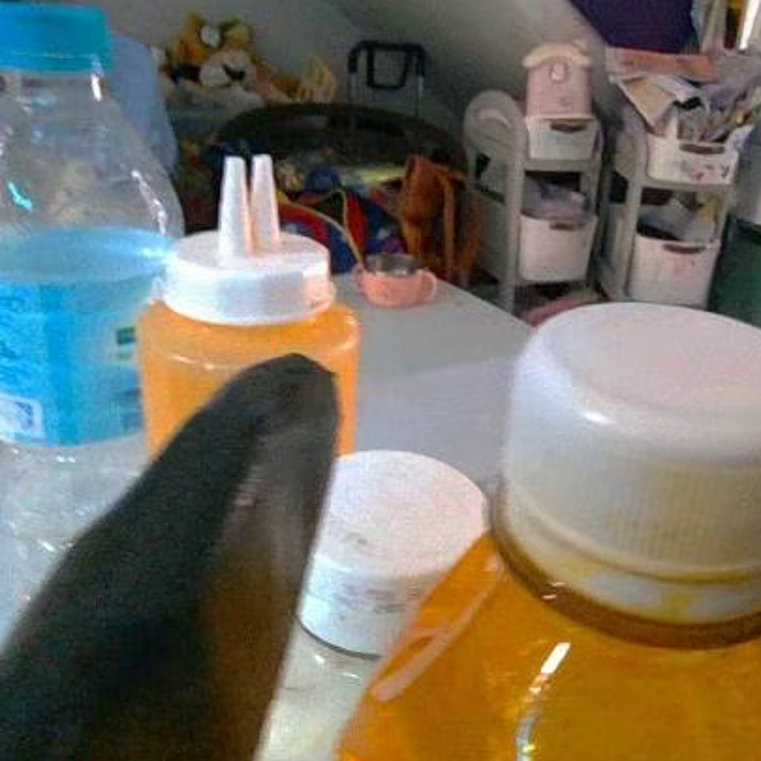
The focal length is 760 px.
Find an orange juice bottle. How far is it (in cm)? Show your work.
Location: (248, 292)
Edge pixels: (151, 304), (342, 304)
Apparent size = 342 − 151 = 191 px
Real size ≈ 4.8 cm
Distance = focal length × real size / apparent size = 760 × 4.8 / 191 = 19.1 cm
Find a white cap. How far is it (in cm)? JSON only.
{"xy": [671, 433], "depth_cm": 5.9}
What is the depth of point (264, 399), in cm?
7.9
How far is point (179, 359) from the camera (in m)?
0.176
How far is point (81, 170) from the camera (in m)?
0.217
